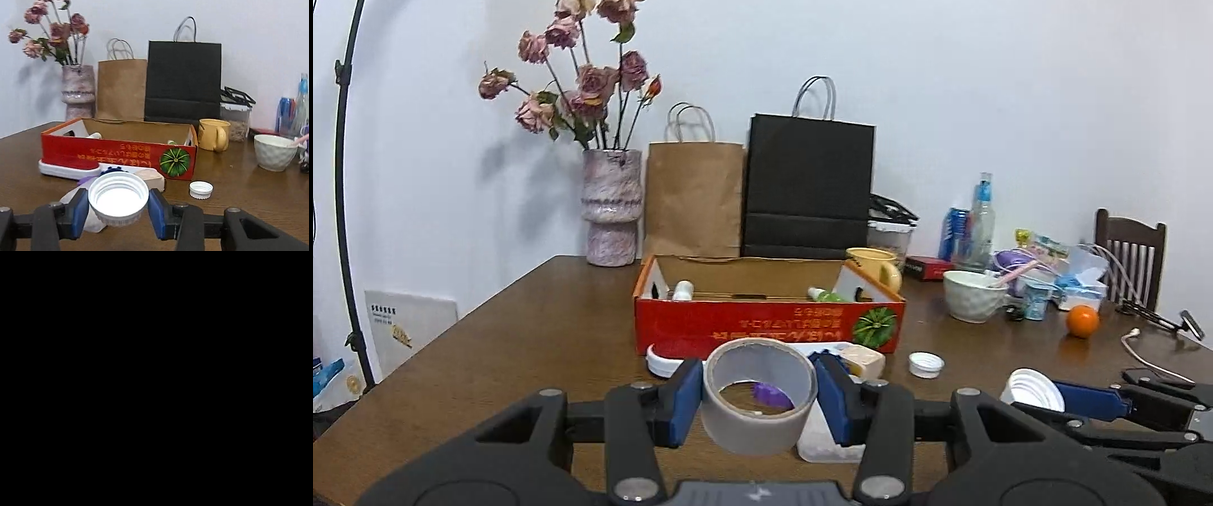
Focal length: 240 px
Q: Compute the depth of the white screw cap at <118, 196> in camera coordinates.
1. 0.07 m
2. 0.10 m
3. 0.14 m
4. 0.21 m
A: 3
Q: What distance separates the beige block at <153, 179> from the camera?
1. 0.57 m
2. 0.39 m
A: 2
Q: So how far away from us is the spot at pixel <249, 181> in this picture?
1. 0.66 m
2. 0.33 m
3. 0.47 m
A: 3
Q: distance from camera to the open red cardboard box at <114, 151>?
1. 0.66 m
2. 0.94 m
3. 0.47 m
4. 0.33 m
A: 3
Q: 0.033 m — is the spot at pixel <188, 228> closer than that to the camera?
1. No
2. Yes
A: 1
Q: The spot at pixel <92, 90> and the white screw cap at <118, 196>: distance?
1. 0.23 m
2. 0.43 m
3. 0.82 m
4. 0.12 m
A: 3
